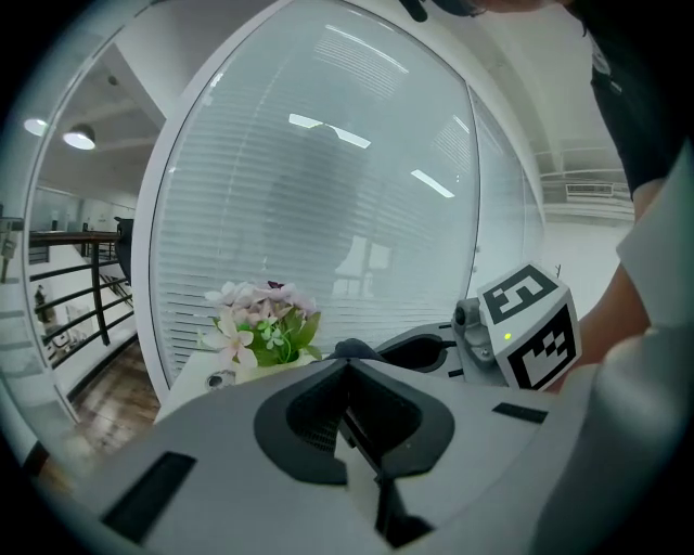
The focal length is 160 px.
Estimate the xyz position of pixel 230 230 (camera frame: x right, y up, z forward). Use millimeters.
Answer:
(-248, 103, 297)

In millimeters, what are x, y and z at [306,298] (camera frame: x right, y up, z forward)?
(-72, -34, 278)

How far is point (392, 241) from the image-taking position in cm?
45.9

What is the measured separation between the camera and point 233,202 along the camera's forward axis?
0.288 meters

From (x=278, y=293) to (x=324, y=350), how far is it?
0.267 metres

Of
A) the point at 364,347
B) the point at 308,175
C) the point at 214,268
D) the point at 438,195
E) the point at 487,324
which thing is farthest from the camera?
the point at 438,195

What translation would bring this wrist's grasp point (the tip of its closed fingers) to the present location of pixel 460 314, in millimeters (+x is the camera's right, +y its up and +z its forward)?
(99, 19, 26)

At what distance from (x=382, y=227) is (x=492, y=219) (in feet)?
2.243

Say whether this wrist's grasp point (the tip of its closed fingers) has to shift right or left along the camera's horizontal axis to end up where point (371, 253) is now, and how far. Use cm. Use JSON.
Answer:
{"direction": "right", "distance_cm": 5.6}

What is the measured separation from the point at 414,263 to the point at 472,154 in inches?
26.85

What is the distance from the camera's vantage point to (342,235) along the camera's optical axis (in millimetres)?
399

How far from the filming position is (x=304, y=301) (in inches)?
10.64

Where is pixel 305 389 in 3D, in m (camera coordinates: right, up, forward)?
(-0.019, -0.049, 0.064)

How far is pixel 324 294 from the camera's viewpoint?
0.408 m

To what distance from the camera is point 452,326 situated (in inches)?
6.23

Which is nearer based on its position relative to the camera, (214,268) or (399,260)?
(214,268)

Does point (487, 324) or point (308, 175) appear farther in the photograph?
point (308, 175)

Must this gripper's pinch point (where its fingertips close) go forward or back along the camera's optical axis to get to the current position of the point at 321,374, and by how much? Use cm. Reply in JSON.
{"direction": "back", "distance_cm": 2.8}

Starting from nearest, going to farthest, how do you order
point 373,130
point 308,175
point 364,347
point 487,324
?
point 487,324 → point 364,347 → point 308,175 → point 373,130

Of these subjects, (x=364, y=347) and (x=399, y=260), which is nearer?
(x=364, y=347)

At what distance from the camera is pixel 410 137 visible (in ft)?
1.395

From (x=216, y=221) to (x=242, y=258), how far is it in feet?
0.321

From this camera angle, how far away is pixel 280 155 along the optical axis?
1.001 feet

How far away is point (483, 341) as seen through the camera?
0.349ft

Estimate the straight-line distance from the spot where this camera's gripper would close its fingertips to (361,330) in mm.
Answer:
378

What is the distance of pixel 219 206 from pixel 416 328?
42.3 centimetres

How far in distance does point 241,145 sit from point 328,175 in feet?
0.701
